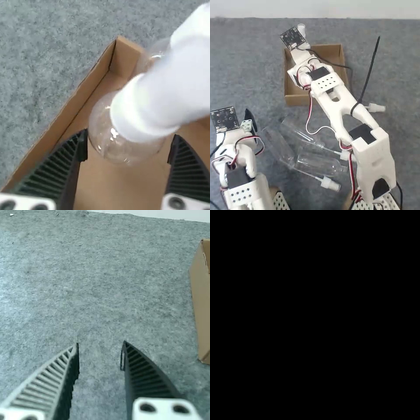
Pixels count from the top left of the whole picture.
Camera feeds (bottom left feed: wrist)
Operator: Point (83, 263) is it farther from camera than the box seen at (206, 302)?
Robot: Yes
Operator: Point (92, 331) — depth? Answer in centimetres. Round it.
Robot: Estimated at 25 centimetres.
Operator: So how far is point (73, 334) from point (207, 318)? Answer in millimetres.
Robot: 156 millimetres
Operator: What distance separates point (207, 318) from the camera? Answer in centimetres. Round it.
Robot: Maybe 22 centimetres.
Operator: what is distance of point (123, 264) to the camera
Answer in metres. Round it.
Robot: About 0.33 metres.
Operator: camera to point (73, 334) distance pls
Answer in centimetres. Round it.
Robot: Roughly 25 centimetres.
